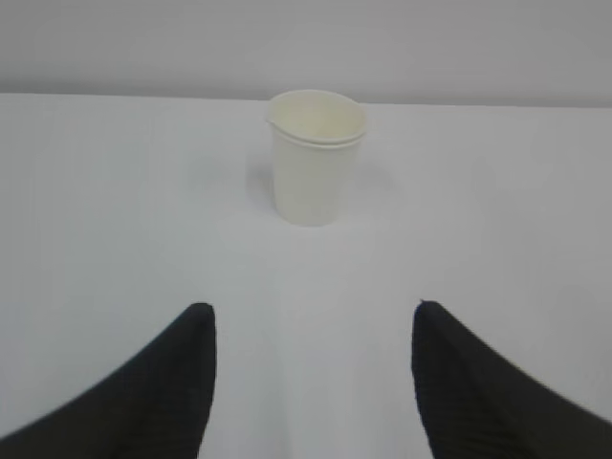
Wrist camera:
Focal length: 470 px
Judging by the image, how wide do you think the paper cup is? approximately 2.4 inches
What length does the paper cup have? approximately 4.1 inches
